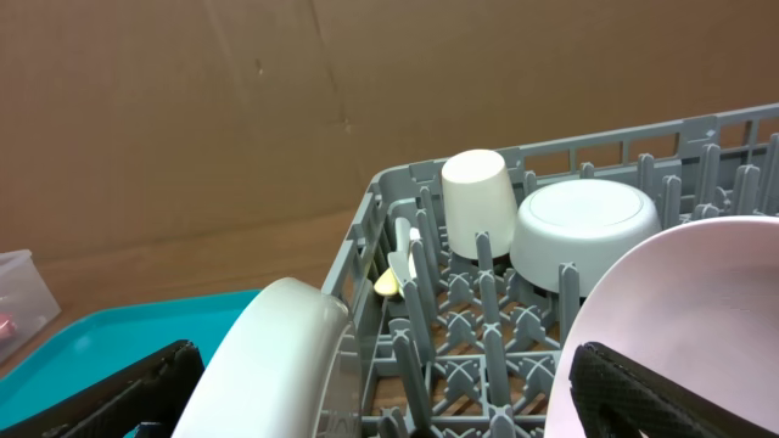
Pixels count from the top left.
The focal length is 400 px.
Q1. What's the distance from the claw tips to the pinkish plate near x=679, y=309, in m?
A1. It measures 0.118 meters.

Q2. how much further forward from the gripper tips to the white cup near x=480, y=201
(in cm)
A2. 24.3 centimeters from the fingertips.

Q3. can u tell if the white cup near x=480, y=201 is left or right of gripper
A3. Right.

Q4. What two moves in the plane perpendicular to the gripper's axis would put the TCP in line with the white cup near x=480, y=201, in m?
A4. Shift 0.079 meters to the right and 0.057 meters down.

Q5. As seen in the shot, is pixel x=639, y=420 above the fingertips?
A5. No.

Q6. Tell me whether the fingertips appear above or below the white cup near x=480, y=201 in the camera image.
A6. In the camera image, the fingertips are below the white cup near x=480, y=201.

